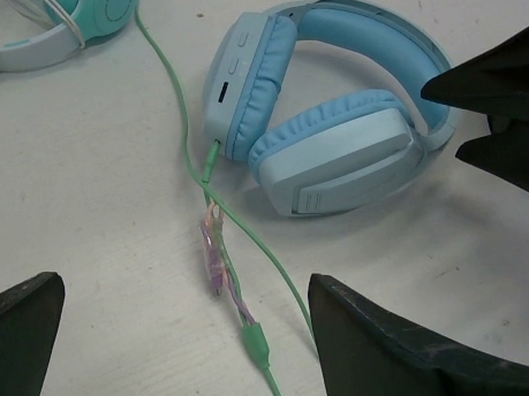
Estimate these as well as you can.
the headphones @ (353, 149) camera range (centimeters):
27.7
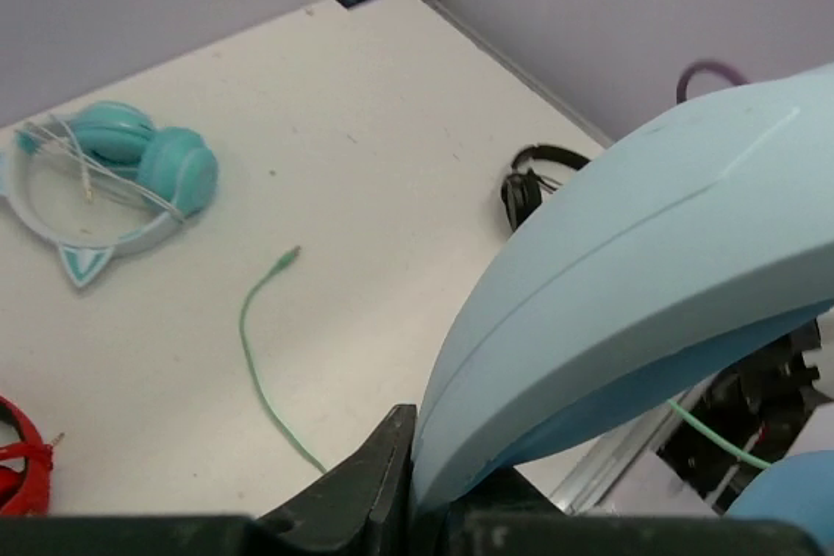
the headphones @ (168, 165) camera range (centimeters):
57.0
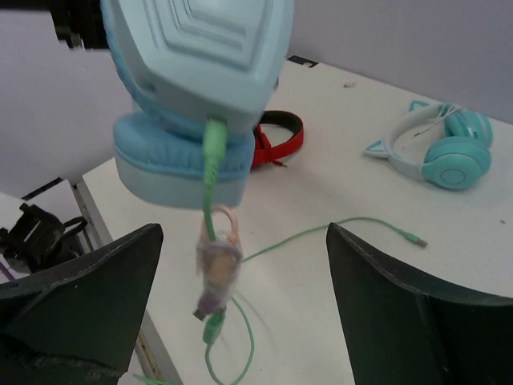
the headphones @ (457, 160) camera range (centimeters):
45.8
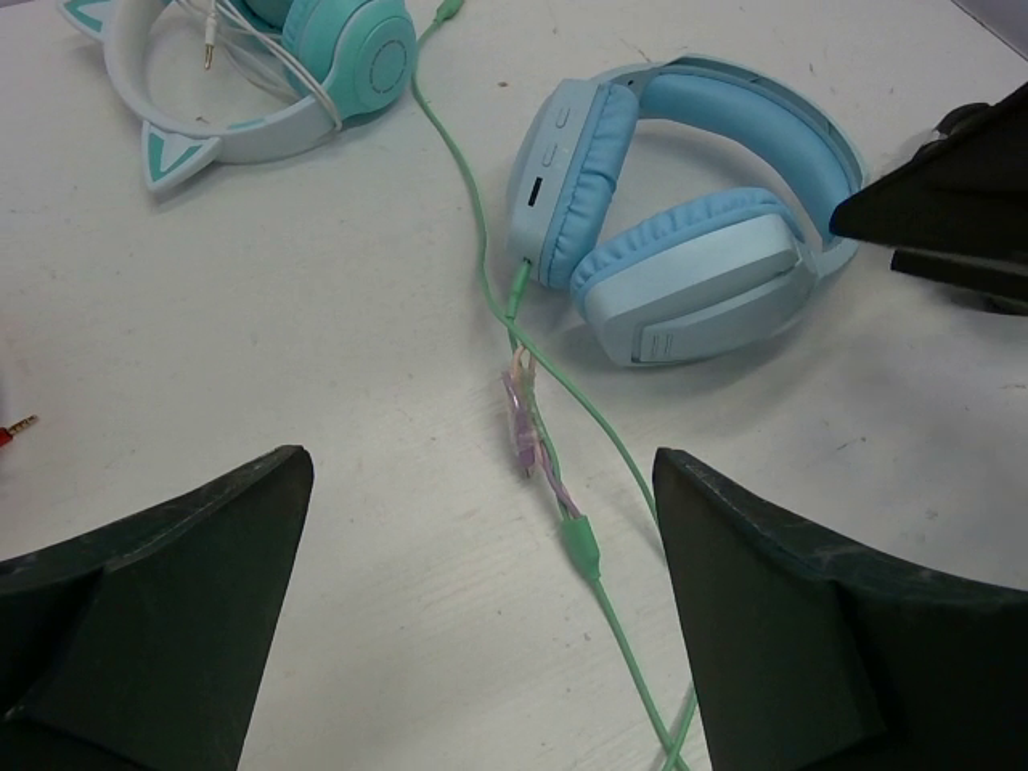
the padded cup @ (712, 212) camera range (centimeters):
28.2
